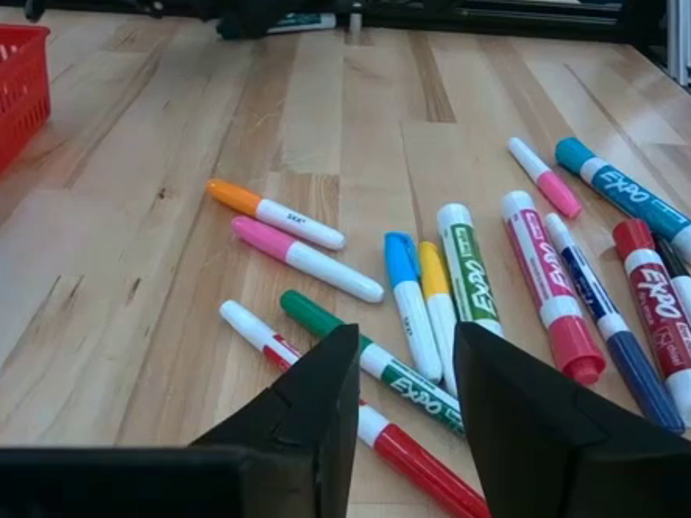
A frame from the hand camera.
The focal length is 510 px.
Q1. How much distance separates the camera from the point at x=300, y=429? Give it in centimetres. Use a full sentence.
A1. Judging by eye, the point at x=300, y=429 is 6.2 centimeters from the camera.

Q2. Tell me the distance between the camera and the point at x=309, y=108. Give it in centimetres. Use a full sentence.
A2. The distance from the camera to the point at x=309, y=108 comes out to 38.4 centimeters.

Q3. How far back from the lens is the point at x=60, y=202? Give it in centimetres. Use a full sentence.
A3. Seen from the camera, the point at x=60, y=202 lies at a depth of 28.5 centimeters.

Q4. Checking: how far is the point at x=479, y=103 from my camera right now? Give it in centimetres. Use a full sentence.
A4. Relative to the camera, the point at x=479, y=103 sits at a depth of 40.6 centimeters.

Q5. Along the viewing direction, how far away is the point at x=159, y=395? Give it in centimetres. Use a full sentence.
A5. The point at x=159, y=395 appears at a camera distance of 19.5 centimeters.

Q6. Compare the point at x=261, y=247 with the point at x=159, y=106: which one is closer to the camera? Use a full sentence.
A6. Looking at the point at x=261, y=247 and the point at x=159, y=106, the camera sits closer to the point at x=261, y=247.

